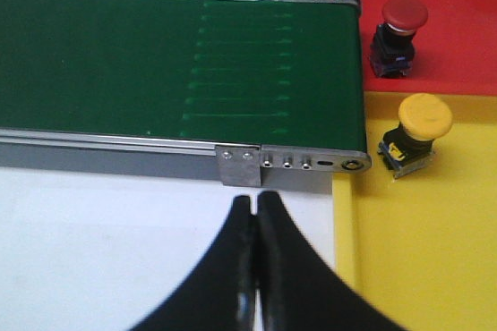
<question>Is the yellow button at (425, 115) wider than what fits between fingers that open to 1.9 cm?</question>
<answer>Yes</answer>
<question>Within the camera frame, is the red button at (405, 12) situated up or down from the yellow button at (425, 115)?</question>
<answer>Up</answer>
